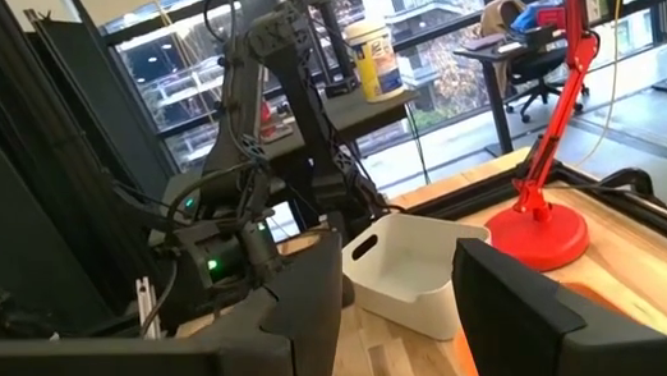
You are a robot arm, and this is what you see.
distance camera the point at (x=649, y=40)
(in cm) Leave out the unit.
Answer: 348.7
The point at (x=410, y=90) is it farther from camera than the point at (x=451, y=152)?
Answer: Nope.
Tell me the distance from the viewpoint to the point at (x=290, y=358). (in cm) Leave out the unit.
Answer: 5.8
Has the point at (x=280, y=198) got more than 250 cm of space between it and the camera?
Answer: Nope.
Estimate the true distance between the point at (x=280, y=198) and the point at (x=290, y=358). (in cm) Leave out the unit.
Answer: 102.7
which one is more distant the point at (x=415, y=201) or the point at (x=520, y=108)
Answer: point at (x=520, y=108)
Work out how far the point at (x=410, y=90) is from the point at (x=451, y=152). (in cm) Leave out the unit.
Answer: 231.3
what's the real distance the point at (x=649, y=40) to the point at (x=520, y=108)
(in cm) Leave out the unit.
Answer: 138.3
